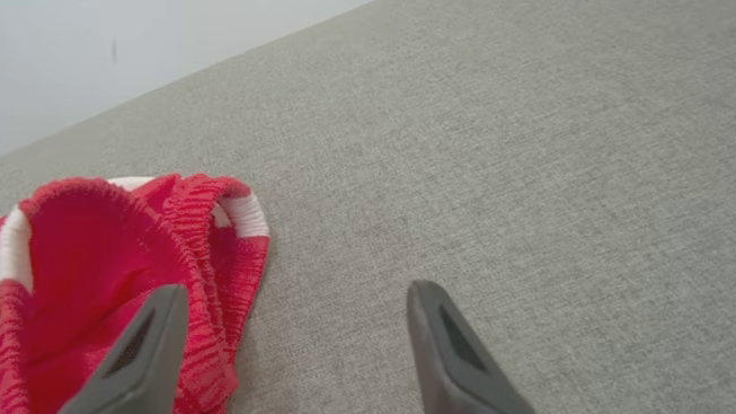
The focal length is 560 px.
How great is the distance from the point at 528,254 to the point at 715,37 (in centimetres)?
13.8

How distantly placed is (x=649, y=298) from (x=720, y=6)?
0.173 m

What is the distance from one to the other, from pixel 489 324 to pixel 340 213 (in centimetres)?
7.3

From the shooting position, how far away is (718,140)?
190mm

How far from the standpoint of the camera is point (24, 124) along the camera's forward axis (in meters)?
0.546

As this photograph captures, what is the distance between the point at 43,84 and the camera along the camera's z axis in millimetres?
534

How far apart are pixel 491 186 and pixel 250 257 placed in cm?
8.5

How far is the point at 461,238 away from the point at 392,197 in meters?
0.034

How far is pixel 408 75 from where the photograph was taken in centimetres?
27.8

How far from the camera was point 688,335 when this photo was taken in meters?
0.139

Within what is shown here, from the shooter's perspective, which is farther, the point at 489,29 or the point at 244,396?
the point at 489,29

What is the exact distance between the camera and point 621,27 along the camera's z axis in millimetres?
265

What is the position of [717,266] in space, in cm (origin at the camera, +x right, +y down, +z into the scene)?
(9.2, 1.6, 15.2)

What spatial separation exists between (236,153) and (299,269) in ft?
0.299

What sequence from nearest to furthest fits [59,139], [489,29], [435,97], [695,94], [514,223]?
[514,223]
[695,94]
[435,97]
[489,29]
[59,139]

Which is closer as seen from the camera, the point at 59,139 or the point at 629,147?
the point at 629,147

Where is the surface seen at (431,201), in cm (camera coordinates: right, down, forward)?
(2.2, -0.2, 19.7)

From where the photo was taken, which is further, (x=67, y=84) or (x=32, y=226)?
(x=67, y=84)

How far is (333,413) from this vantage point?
144 mm

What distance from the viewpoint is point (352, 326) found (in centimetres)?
16.3

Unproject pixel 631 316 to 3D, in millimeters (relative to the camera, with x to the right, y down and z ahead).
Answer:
(68, 28, 146)

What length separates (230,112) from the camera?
0.300 meters

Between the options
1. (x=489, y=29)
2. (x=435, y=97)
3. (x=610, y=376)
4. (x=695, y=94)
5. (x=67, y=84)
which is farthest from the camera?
(x=67, y=84)
